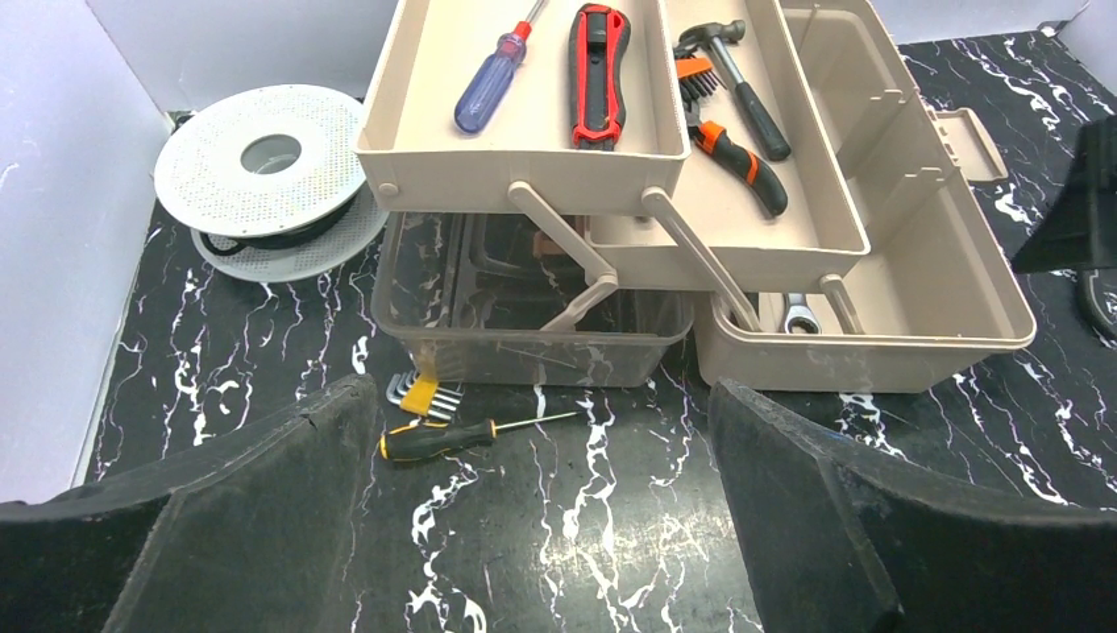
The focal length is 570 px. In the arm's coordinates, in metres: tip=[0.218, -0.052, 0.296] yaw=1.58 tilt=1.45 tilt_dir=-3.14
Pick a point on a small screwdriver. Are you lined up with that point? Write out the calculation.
Small screwdriver: pixel (478, 102)
Going straight down, the gripper lands at: (535, 574)
Offset right in the image ≈ -0.037 m
Offset up in the image ≈ 0.231 m
Image right, in the arm's axes = (cos(yaw), sin(yaw)) = (cos(1.58), sin(1.58)) = (-0.009, 1.000)
Image up, in the arm's axes = (-sin(yaw), cos(yaw)) = (-1.000, -0.009)
Move = offset right × image right + offset up × image up = -0.037 × (-0.009, 1.000) + 0.231 × (-1.000, -0.009) = (-0.231, -0.039) m
New position = tip + move = (0.218, -0.052) + (-0.231, -0.039) = (-0.013, -0.091) m
Distance to move = √((-0.231)² + (-0.039)²) = 0.234 m
Lined up (within 0.02 m)? 0.234 ≥ 0.02, so no
